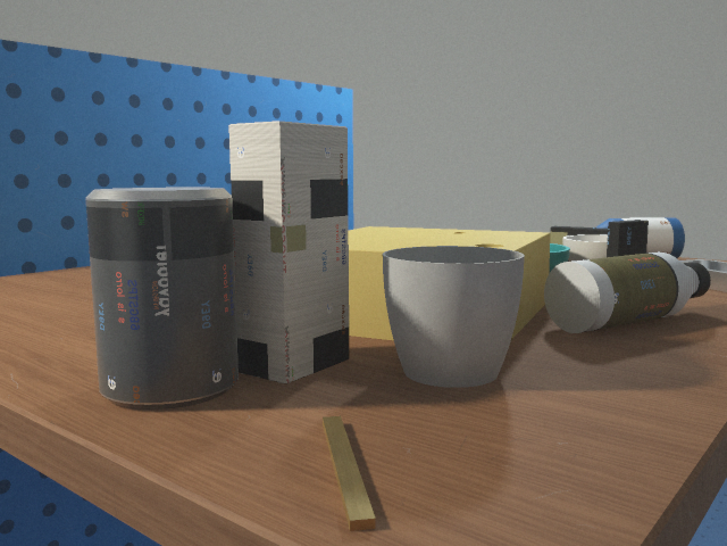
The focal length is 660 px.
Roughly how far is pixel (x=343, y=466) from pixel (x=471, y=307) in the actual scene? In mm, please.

123 millimeters

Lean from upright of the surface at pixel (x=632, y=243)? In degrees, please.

0°

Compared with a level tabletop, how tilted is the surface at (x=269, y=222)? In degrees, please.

90°

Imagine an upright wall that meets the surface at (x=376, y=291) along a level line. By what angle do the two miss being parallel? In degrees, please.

0°

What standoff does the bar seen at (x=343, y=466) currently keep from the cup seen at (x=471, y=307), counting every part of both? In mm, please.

69 millimeters

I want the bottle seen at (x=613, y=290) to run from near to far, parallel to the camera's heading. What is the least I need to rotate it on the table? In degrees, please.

60°

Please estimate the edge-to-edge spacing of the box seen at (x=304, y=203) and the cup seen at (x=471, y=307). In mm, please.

26 millimeters

